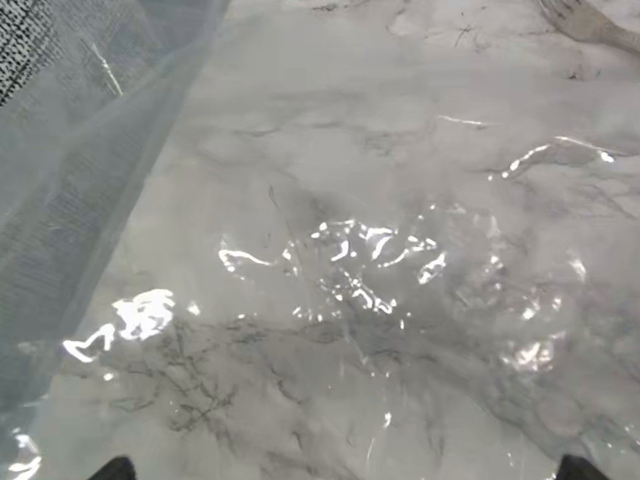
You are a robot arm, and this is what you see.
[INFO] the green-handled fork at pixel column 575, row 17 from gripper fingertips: 0.271 m
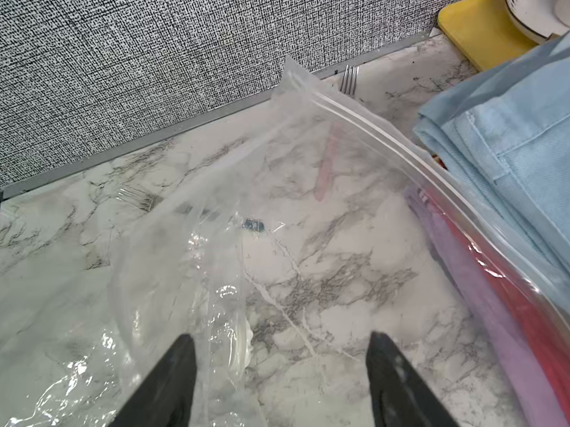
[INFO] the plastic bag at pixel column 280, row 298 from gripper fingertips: 0.294 m
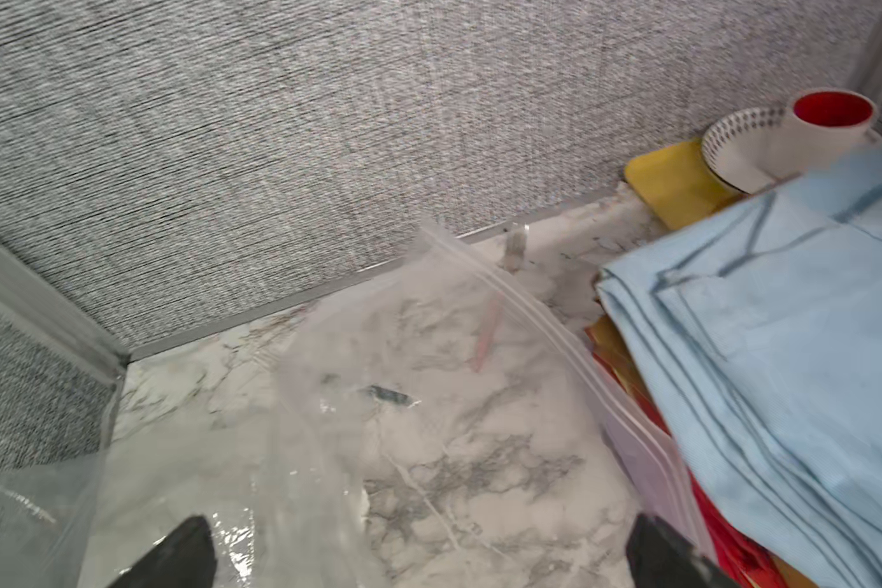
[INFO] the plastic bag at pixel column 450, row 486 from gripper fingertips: 0.359 m
